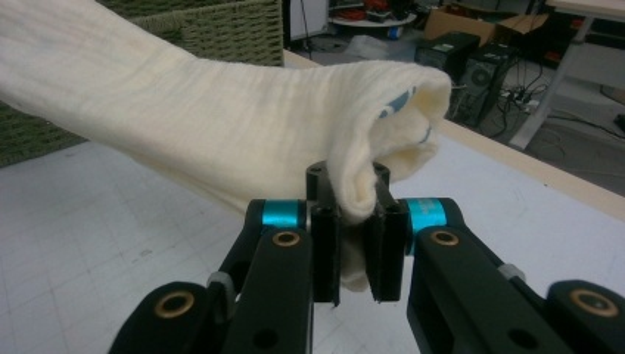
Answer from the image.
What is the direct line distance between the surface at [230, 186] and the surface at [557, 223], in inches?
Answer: 11.7in
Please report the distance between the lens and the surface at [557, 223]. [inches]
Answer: 11.3in
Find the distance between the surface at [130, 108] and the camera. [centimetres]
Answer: 16.3cm
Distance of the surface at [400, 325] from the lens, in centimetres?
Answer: 21.5cm
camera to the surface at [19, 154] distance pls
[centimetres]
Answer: 34.0cm
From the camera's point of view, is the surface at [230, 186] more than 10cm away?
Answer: Yes
